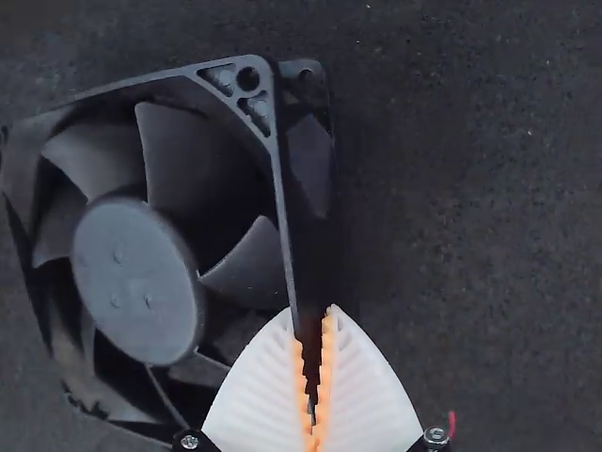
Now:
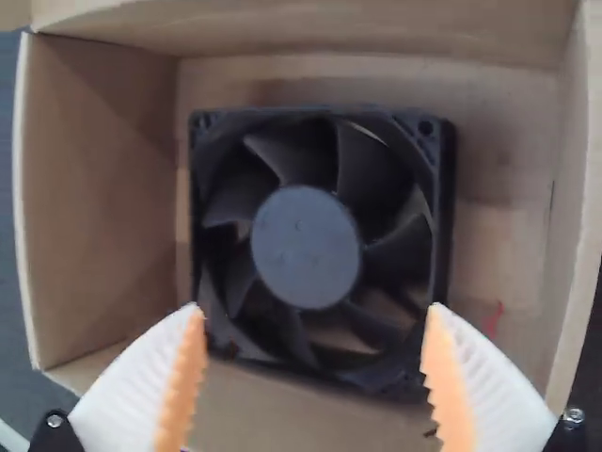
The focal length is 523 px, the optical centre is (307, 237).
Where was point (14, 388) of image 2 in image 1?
out of view
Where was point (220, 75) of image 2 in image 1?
out of view
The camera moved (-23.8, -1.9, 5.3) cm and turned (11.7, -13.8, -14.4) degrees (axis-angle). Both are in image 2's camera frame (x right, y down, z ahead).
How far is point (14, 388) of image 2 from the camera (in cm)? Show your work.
Match in image 1: out of view, so can't triangulate
Estimated depth ≈ 33.3 cm
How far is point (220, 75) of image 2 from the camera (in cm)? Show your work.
Match in image 1: out of view, so can't triangulate
Estimated depth ≈ 21.0 cm
